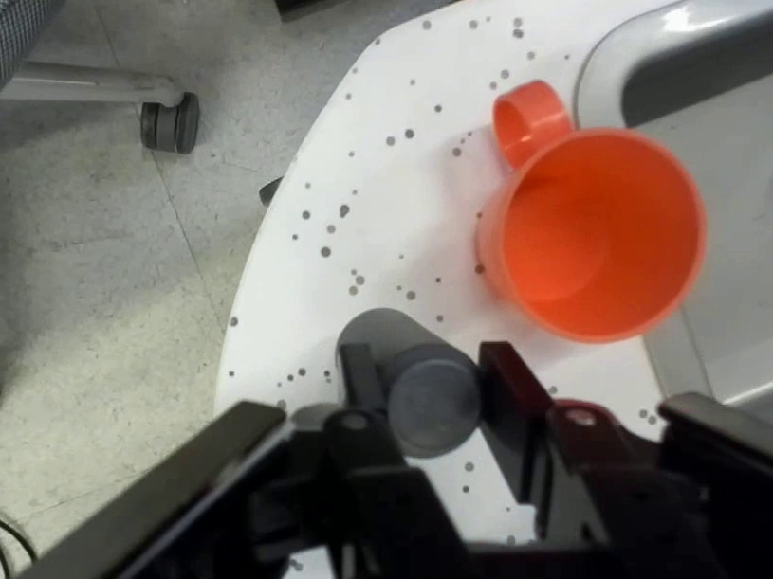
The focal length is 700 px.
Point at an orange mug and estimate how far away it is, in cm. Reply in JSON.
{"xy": [597, 236], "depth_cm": 21.8}
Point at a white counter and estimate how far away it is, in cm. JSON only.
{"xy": [388, 178], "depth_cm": 22.0}
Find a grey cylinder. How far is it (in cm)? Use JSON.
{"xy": [434, 401], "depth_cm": 15.5}
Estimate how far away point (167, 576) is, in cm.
9.0
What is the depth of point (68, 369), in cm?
76.9
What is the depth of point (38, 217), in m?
0.755
